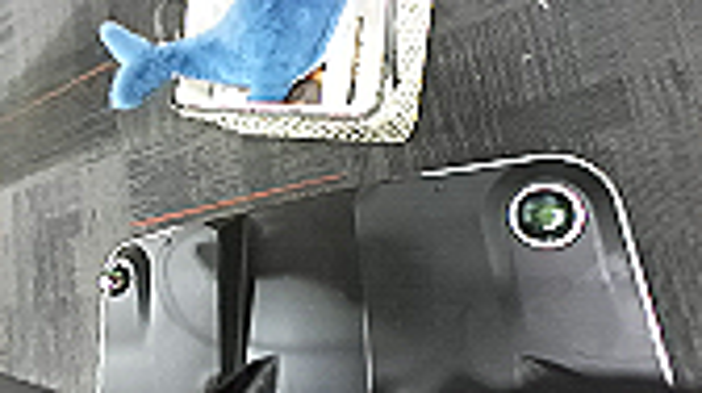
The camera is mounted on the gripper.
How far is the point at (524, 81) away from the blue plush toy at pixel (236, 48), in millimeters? 451 mm
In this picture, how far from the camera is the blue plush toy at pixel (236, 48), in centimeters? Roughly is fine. That's 55 cm.
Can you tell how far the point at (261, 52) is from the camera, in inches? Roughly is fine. The depth is 21 in.
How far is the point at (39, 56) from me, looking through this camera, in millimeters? I'd say 1117 mm.
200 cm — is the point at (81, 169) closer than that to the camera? yes
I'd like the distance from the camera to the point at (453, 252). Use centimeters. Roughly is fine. It's 34 cm away.
